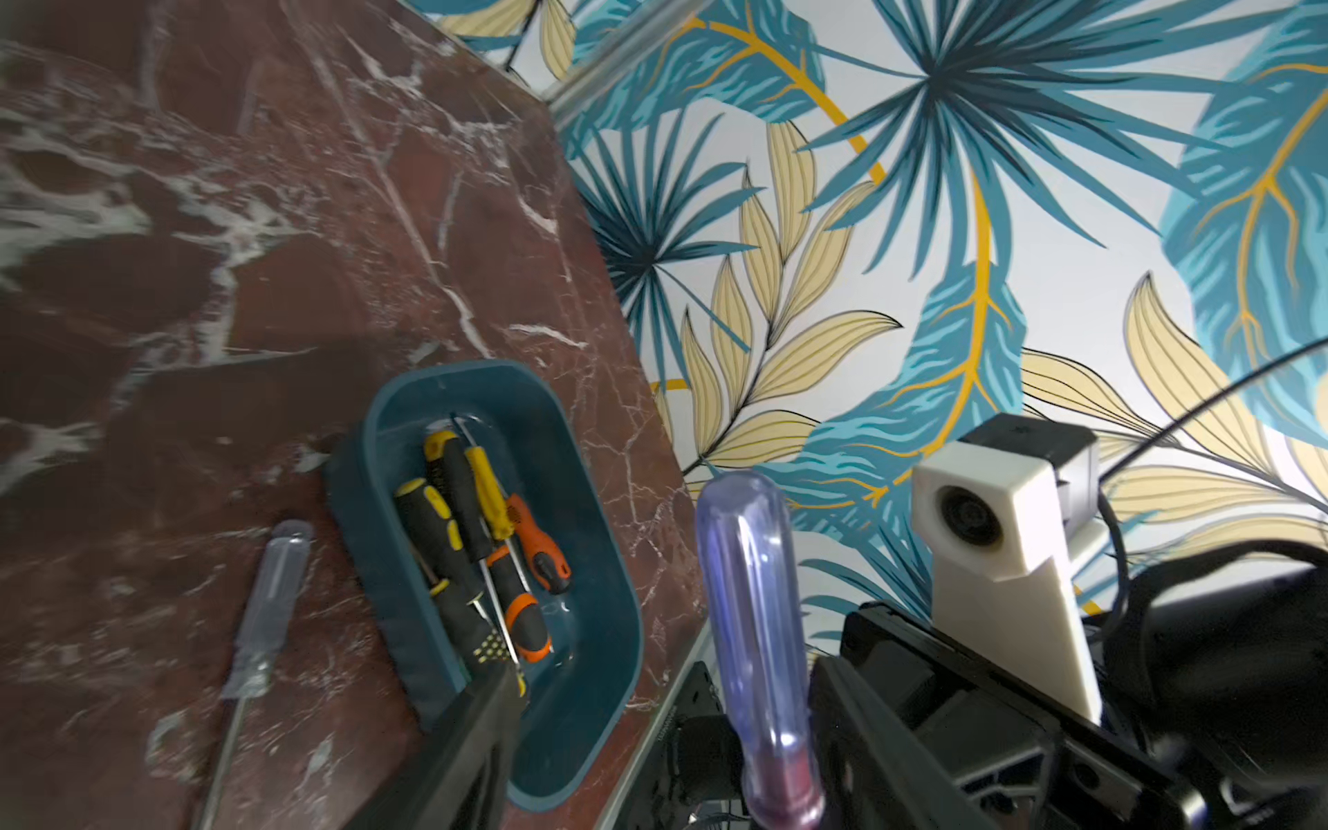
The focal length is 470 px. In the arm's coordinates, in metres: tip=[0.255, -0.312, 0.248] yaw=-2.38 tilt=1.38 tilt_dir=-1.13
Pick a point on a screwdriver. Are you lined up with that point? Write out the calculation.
Screwdriver: pixel (546, 560)
Where the gripper would land, going straight down: (663, 675)
Offset right in the picture ≈ 0.156 m (measured in the arm's xy plane; from this camera angle, the point appears left of the landing spot)
Offset up in the picture ≈ 0.137 m
Picture right, in the arm's axes = (cos(yaw), sin(yaw)) = (cos(-2.38), sin(-2.38)) = (-0.724, -0.690)
Picture up, in the arm's axes = (-sin(yaw), cos(yaw)) = (0.690, -0.724)
Move = offset right · picture right + offset up · picture up = 0.156 · (-0.724, -0.690) + 0.137 · (0.690, -0.724) = (-0.018, -0.207) m
Goal = tip + move = (0.255, -0.312) + (-0.018, -0.207) = (0.237, -0.519) m
Distance to move = √((-0.018)² + (-0.207)²) = 0.208 m
Lined up (within 0.02 m)? 0.208 ≥ 0.02, so no
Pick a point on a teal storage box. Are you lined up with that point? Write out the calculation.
Teal storage box: pixel (583, 681)
Where the gripper would land, going straight down: (663, 675)
Offset right in the picture ≈ 0.215 m (measured in the arm's xy plane; from this camera angle, the point appears left of the landing spot)
Offset up in the picture ≈ 0.069 m
Picture right, in the arm's axes = (cos(yaw), sin(yaw)) = (cos(-2.38), sin(-2.38)) = (-0.724, -0.690)
Picture up, in the arm's axes = (-sin(yaw), cos(yaw)) = (0.690, -0.724)
Move = offset right · picture right + offset up · picture up = 0.215 · (-0.724, -0.690) + 0.069 · (0.690, -0.724) = (-0.108, -0.198) m
Goal = tip + move = (0.255, -0.312) + (-0.108, -0.198) = (0.147, -0.510) m
Distance to move = √((-0.108)² + (-0.198)²) = 0.226 m
Lined up (within 0.02 m)? 0.226 ≥ 0.02, so no
